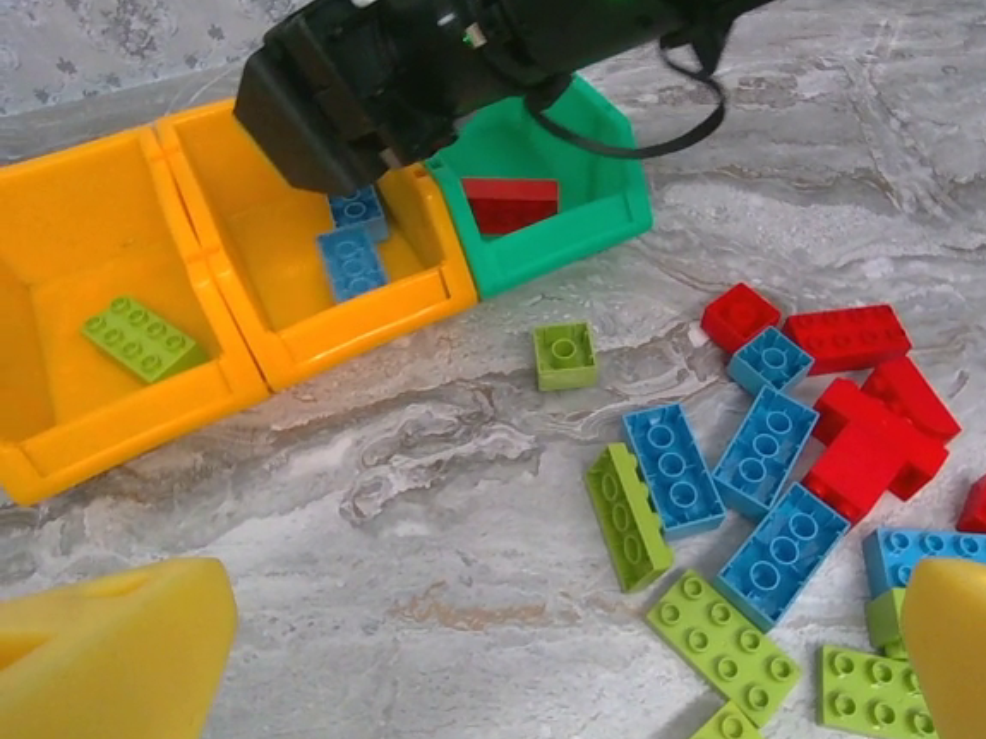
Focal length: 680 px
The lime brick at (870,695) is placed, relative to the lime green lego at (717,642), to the right in this shot.
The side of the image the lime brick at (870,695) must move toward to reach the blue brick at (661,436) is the left.
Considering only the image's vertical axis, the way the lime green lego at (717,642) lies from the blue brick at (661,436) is down.
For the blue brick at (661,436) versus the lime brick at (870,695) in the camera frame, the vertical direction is up.
